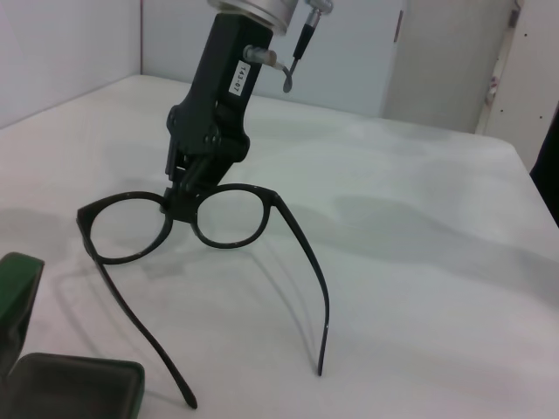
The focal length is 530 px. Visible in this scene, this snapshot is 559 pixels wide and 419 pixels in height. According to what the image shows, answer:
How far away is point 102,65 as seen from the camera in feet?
2.461

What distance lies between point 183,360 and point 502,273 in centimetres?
27.6

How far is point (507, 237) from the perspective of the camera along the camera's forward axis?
0.499 metres

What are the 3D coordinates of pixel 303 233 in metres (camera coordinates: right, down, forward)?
(0.025, 0.018, 0.443)

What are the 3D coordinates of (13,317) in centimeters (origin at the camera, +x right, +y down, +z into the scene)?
(-10.7, 4.3, 22.0)

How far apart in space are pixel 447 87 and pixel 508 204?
1276 millimetres

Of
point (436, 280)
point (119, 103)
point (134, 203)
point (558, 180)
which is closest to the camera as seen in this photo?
point (436, 280)

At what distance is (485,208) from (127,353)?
1.313 ft

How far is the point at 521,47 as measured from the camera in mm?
1658

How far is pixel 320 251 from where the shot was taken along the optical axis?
43.5 cm

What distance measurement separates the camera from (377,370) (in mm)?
318

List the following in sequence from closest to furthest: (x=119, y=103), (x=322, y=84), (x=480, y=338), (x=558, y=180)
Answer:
(x=480, y=338) → (x=119, y=103) → (x=322, y=84) → (x=558, y=180)

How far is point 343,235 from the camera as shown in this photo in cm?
46.5

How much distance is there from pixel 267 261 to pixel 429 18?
4.828 feet

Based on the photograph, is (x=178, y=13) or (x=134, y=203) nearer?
(x=134, y=203)

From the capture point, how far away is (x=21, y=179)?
0.482 m

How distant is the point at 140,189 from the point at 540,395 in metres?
0.357

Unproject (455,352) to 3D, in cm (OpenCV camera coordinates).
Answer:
(11.6, 9.0, 34.3)

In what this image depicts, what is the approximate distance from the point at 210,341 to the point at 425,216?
0.928 feet

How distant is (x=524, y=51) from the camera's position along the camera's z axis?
1.657 metres

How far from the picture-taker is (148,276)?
37.6cm

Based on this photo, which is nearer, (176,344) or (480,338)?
(176,344)

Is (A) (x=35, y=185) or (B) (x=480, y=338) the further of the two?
(A) (x=35, y=185)
